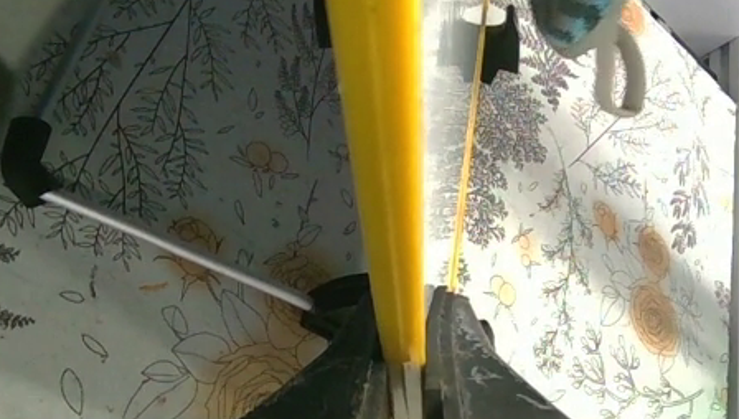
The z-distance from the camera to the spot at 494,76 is 0.34 meters.
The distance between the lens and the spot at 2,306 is 0.20 meters.
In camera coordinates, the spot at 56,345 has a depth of 0.20 meters.
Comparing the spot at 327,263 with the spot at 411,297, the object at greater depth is the spot at 327,263.
